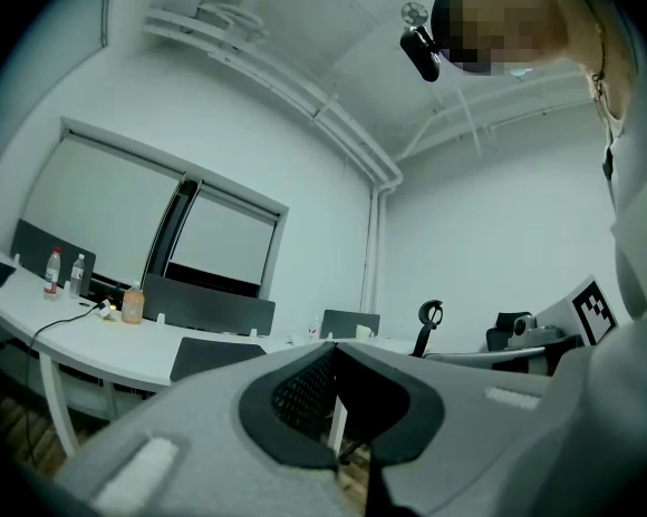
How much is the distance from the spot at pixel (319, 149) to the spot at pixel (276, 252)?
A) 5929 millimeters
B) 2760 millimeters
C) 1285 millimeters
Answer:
C)
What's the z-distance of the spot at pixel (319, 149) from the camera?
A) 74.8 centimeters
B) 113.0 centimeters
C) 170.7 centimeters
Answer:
C)
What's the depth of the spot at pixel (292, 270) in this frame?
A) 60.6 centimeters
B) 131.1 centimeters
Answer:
B)
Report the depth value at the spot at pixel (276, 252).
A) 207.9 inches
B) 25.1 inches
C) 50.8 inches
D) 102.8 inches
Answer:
C)
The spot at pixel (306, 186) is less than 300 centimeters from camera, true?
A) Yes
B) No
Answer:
A)
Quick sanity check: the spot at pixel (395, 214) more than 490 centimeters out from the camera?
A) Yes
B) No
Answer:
B)
